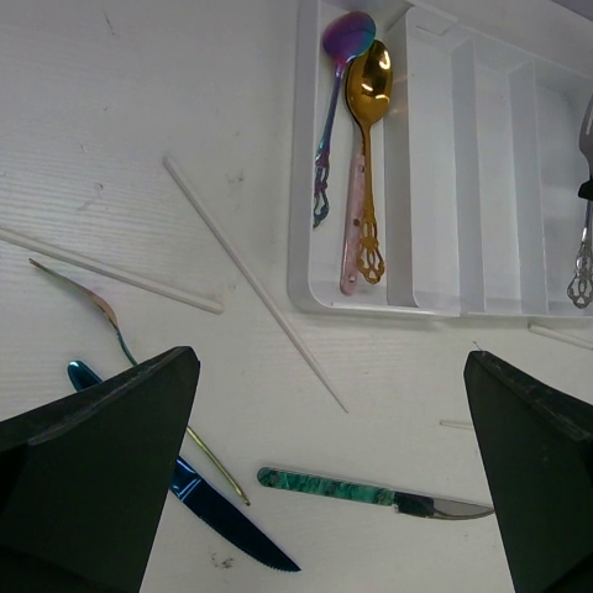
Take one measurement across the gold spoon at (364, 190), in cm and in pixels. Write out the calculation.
True span ≈ 18.4 cm
Edges: (361, 272), (370, 47)
Span in the image = √((370 - 361)² + (272 - 47)²) = 225 px
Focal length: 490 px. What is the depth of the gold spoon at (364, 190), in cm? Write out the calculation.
Depth = focal length · true span / span in the image = 490 · 18.4 / 225 = 40.1 cm
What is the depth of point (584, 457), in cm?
7.7
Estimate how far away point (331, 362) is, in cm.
38.1
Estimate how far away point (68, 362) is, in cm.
29.6
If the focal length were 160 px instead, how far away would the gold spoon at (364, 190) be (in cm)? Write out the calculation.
Depth = focal length · true span / span in the image = 160 · 18.4 / 225 = 13.1 cm
